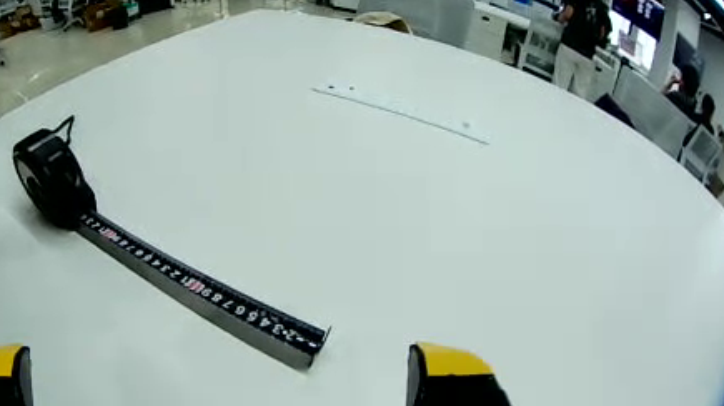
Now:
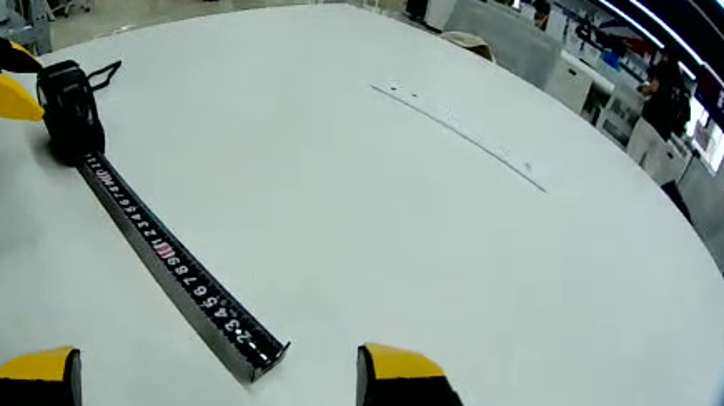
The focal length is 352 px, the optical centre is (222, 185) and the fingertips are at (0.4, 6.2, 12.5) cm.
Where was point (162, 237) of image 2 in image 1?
[187, 274]
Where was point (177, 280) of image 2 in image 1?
[217, 307]
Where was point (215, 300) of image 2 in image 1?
[255, 313]
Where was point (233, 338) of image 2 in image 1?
[283, 338]
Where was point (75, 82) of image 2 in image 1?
[58, 150]
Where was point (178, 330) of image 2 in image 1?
[232, 347]
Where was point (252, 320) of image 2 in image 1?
[292, 319]
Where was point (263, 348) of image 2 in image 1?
[309, 338]
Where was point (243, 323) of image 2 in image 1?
[286, 324]
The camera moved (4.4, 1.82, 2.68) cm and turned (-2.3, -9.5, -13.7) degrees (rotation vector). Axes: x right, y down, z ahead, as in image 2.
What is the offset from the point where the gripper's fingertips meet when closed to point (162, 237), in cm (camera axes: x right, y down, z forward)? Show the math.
In image 1: (187, 274)
Lens distortion: small
Corrected for the turn = (187, 274) rotated by (2.3, 9.5, 13.7) degrees = (227, 255)
Disparity in x = 227 − 162 = 65 px
Pixels from centre = 227 − 222 = 5 px
Depth = (focal length × move right − pixels from centre × move ahead) ÷ disparity = (352 × 4.4 − 5 × 2.68) ÷ 65 = (1548.8 − 13.4) ÷ 65 = 1535.4 ÷ 65 = 23.6 cm
Right of the camera ≈ -4.2 cm
Down from the camera ≈ 3.5 cm
Offset = (right, down, depth) − fingertips = (-4.2, 3.5, 23.6) − (0.4, 6.2, 12.5) = (-4.6, -2.7, 11.1) cm
Between the fingers? no
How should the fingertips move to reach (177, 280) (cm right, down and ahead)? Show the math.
In image 1: (217, 307)
Lens distortion: small
Corrected for the turn = (217, 307) rotated by (2.3, 9.5, 13.7) degrees = (248, 294)
Disparity in x = 248 − 177 = 71 px
Pixels from centre = 248 − 222 = 26 px
Depth = (focal length × move right − pixels from centre × move ahead) ÷ disparity = (352 × 4.4 − 26 × 2.68) ÷ 71 = (1548.8 − 69.68) ÷ 71 = 1479.12 ÷ 71 = 20.8 cm
Right of the camera ≈ -2.8 cm
Down from the camera ≈ 5.8 cm
Offset = (right, down, depth) − fingertips = (-2.8, 5.8, 20.8) − (0.4, 6.2, 12.5) = (-3.2, -0.4, 8.3) cm
Between the fingers? no
